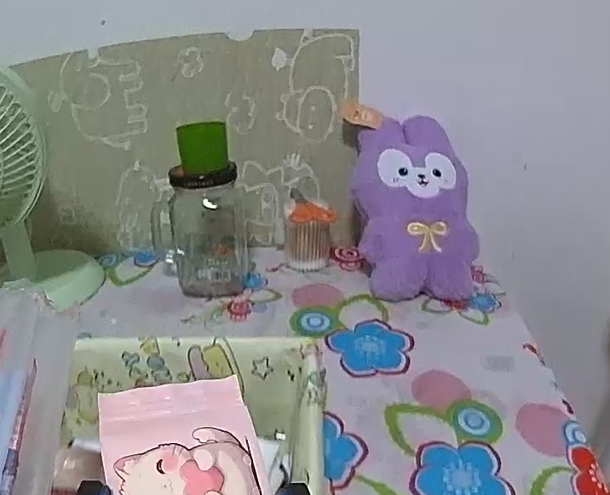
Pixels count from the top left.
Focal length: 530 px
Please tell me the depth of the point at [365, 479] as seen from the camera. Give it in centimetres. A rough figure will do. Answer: 34 centimetres.
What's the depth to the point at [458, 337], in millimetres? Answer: 505 millimetres.
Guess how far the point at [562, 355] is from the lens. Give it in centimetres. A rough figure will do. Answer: 79 centimetres.
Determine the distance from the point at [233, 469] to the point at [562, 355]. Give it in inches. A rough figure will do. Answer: 32 inches.
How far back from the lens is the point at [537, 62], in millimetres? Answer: 614 millimetres.
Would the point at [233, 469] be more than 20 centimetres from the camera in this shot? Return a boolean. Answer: False
